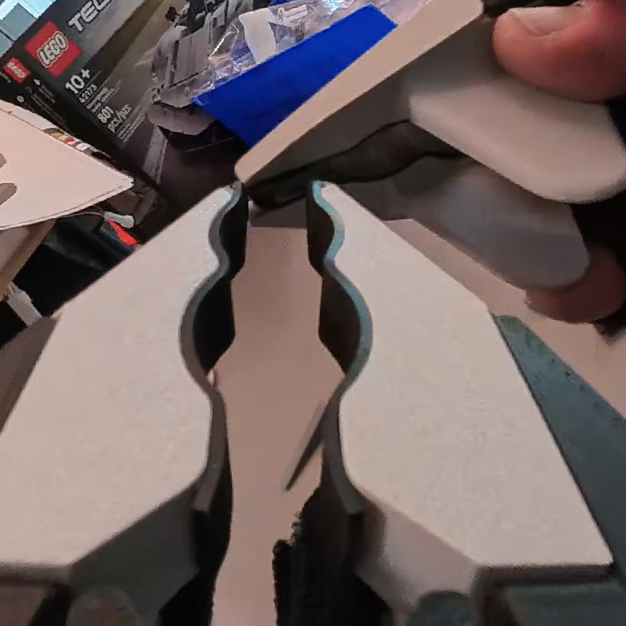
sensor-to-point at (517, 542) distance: 6.8cm
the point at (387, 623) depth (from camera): 25.9cm
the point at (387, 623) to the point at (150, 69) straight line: 57.0cm
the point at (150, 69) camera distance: 64.7cm
